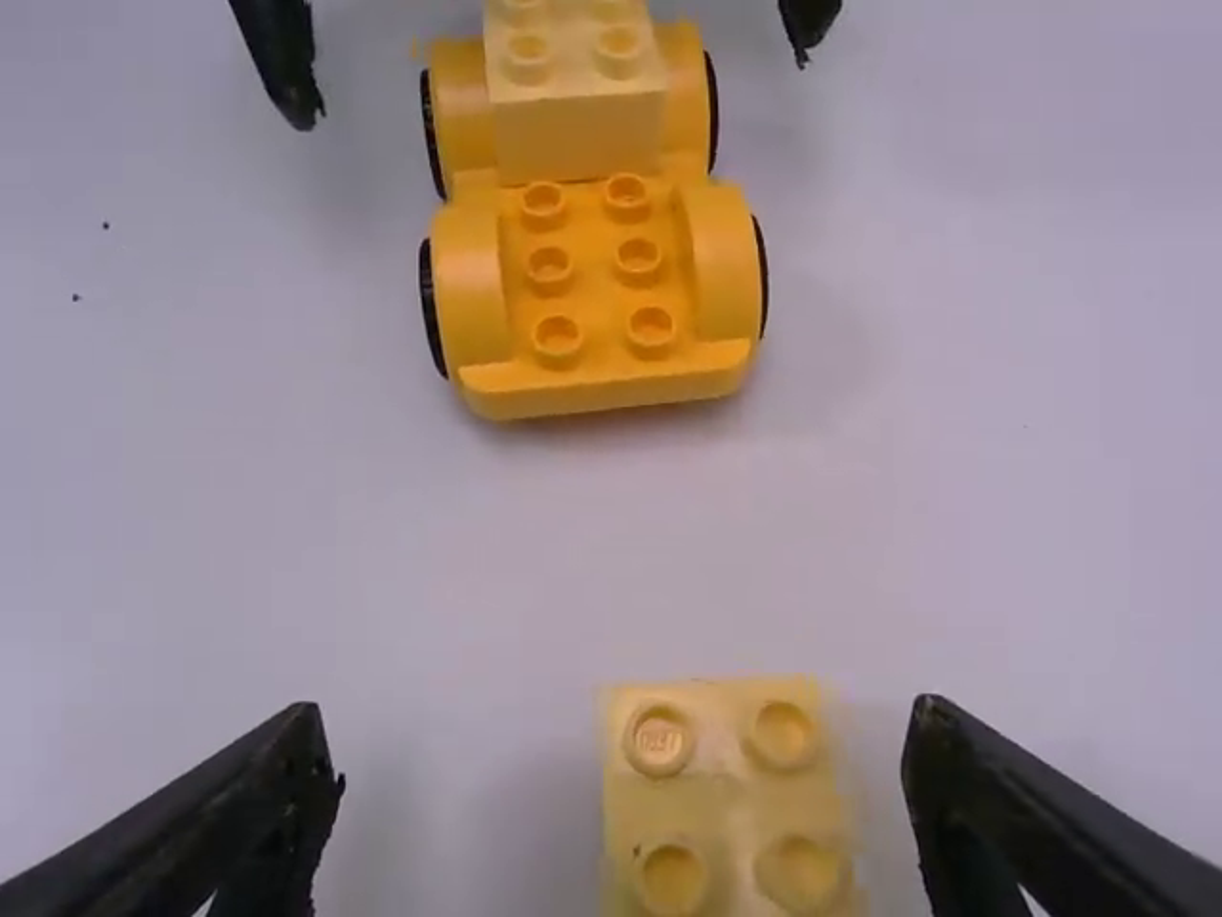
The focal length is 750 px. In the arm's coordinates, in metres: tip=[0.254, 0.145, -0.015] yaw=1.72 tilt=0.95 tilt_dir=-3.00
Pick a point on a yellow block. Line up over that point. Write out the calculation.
Yellow block: pixel (592, 295)
Where the gripper would land: (618, 744)
Gap right in the image ≈ -0.005 m
Gap up in the image ≈ 0.077 m
Image right, in the arm's axes = (cos(yaw), sin(yaw)) = (cos(1.72), sin(1.72)) = (-0.149, 0.989)
Image up, in the arm's axes = (-sin(yaw), cos(yaw)) = (-0.989, -0.149)
Move = gap right · image right + gap up · image up = -0.005 · (-0.149, 0.989) + 0.077 · (-0.989, -0.149) = (-0.075, -0.016) m
New position = tip + move = (0.254, 0.145) + (-0.075, -0.016) = (0.179, 0.129) m
Length of the move = √((-0.075)² + (-0.016)²) = 0.077 m
Lined up already (within 0.02 m)? 0.077 ≥ 0.02, so no
